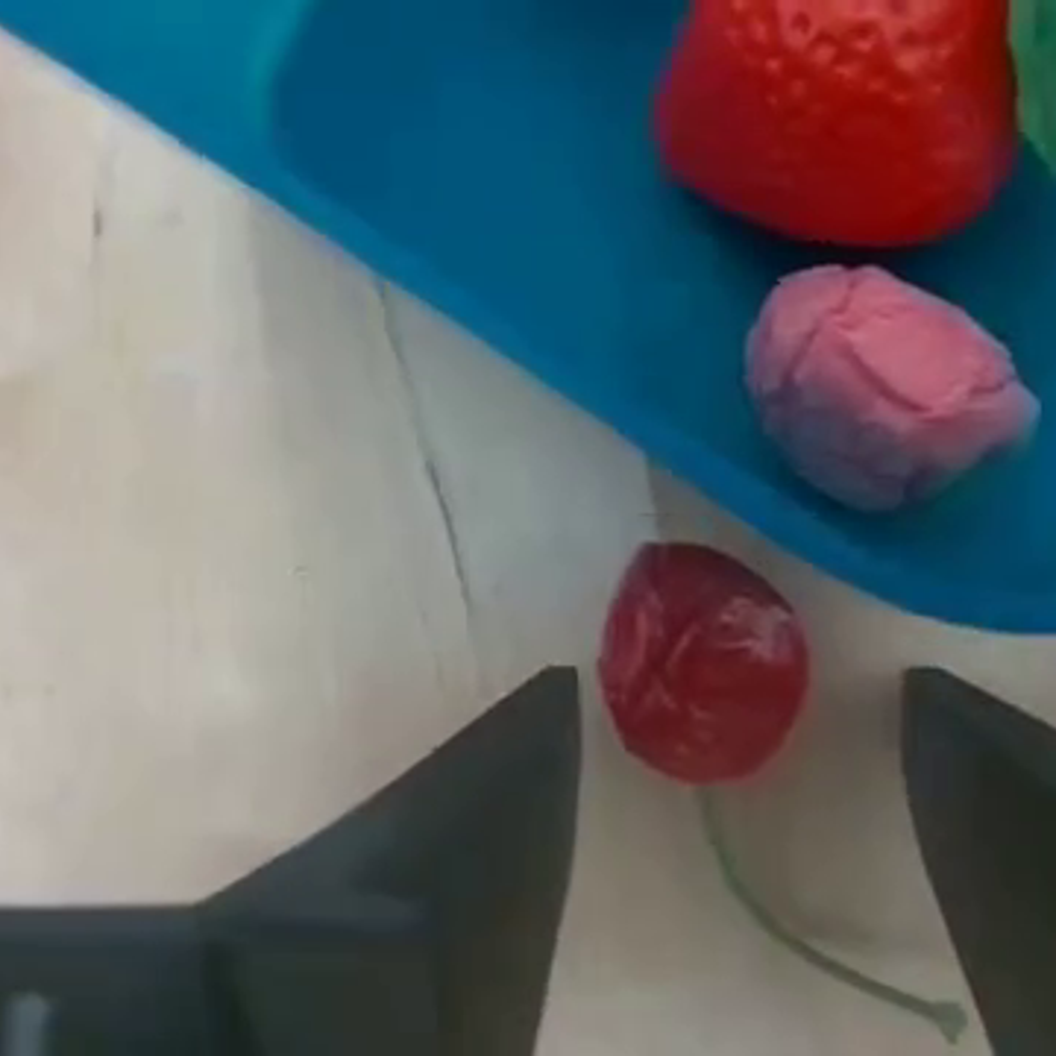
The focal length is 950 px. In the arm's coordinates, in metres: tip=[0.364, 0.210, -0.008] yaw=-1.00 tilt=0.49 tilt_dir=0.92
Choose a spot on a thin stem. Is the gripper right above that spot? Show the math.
Thin stem: pixel (943, 1013)
Where the gripper would land: (760, 695)
Gap right in the picture ≈ 0.020 m
Gap up in the picture ≈ -0.037 m
Picture right, in the arm's axes = (cos(yaw), sin(yaw)) = (cos(-1.00), sin(-1.00)) = (0.540, -0.841)
Picture up, in the arm's axes = (-sin(yaw), cos(yaw)) = (0.841, 0.540)
Move = gap right * picture right + gap up * picture up = 0.020 * (0.540, -0.841) + (-0.037) * (0.841, 0.540) = (-0.020, -0.037) m
Goal = tip + move = (0.364, 0.210) + (-0.020, -0.037) = (0.344, 0.173) m
Length of the move = sqrt((-0.020)^2 + (-0.037)^2) = 0.042 m
Lined up (within 0.02 m)? 0.042 >= 0.02, so no
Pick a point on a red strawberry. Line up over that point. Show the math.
Red strawberry: pixel (837, 101)
Where the gripper would land: (760, 695)
Gap right in the picture ≈ 0.010 m
Gap up in the picture ≈ 0.058 m
Picture right, in the arm's axes = (cos(yaw), sin(yaw)) = (cos(-1.00), sin(-1.00)) = (0.540, -0.841)
Picture up, in the arm's axes = (-sin(yaw), cos(yaw)) = (0.841, 0.540)
Move = gap right * picture right + gap up * picture up = 0.010 * (0.540, -0.841) + 0.058 * (0.841, 0.540) = (0.054, 0.023) m
Goal = tip + move = (0.364, 0.210) + (0.054, 0.023) = (0.418, 0.233) m
Length of the move = sqrt(0.054^2 + 0.023^2) = 0.059 m
Already lined up (within 0.02 m)? 0.059 >= 0.02, so no
